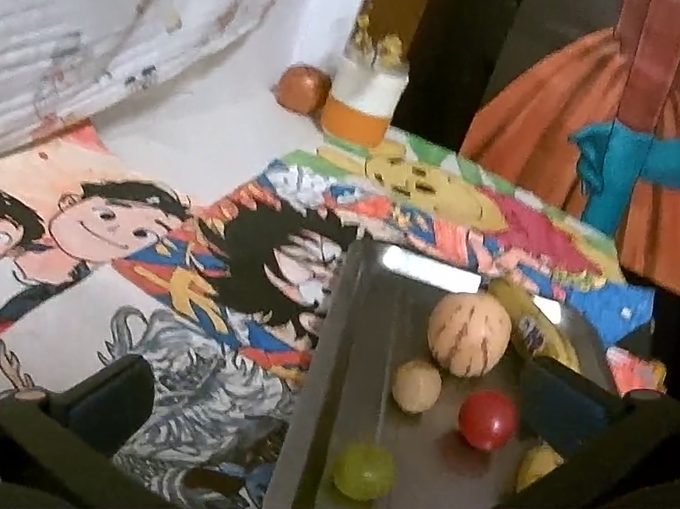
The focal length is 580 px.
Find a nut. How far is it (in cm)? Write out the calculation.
Pixel: (415, 386)
Edge pixels: (390, 386), (441, 386)
Size in the image = 441 - 390 = 51 px
Physical size ~ 2.7 cm
Distance = focal length * physical size / size in the image = 580 * 2.7 / 51 = 30.7 cm
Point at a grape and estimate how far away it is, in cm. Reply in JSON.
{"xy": [362, 472], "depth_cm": 23.0}
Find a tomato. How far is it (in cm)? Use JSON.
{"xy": [485, 421], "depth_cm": 28.4}
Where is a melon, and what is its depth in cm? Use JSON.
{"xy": [467, 333], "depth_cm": 33.1}
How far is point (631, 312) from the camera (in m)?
0.465
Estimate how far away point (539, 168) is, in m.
0.931
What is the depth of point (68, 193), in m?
0.375
